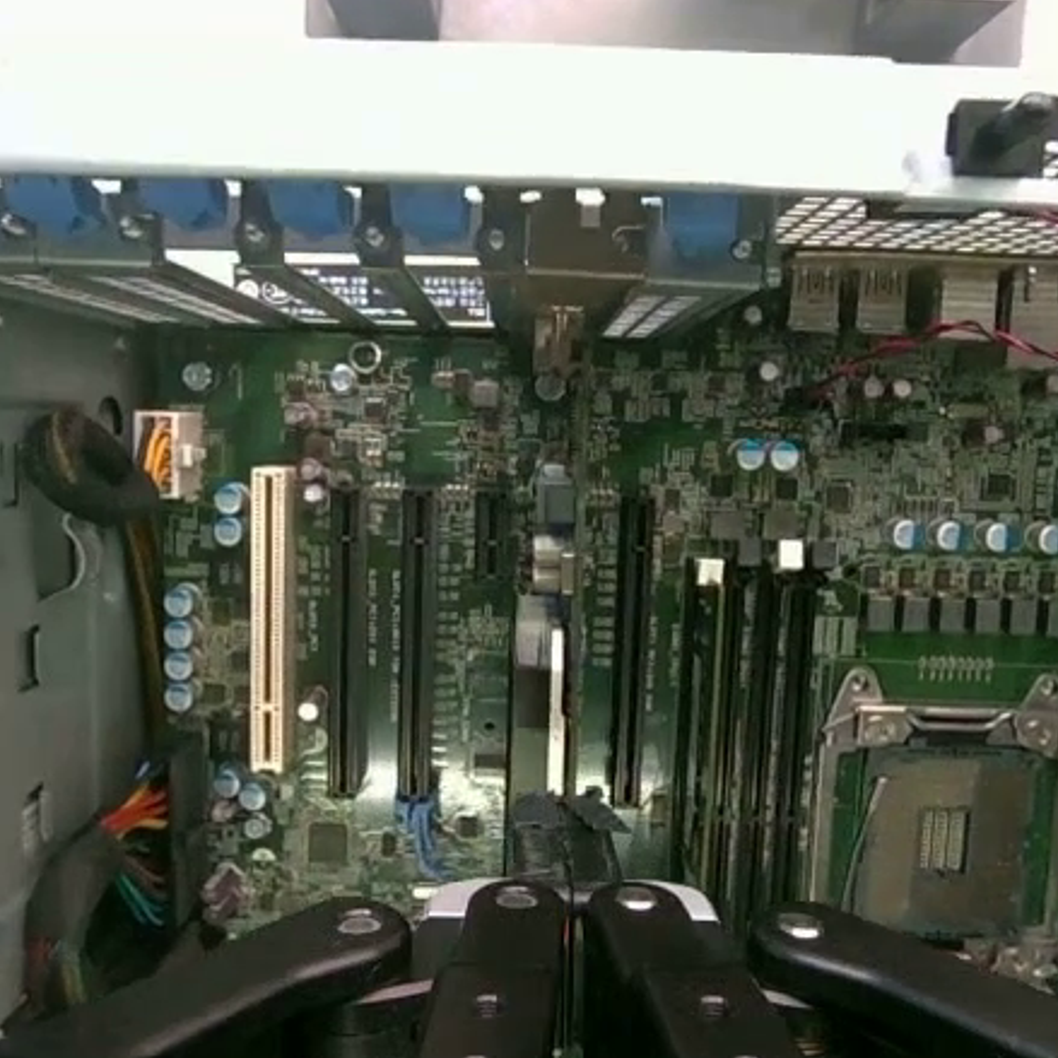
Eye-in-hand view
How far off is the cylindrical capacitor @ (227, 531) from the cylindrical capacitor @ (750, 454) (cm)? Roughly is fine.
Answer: 15 cm.
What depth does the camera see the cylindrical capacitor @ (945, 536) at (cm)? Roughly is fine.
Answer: 26 cm.
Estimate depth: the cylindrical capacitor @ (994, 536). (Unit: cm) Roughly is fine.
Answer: 26 cm.
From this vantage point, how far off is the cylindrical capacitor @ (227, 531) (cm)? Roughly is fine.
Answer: 27 cm.
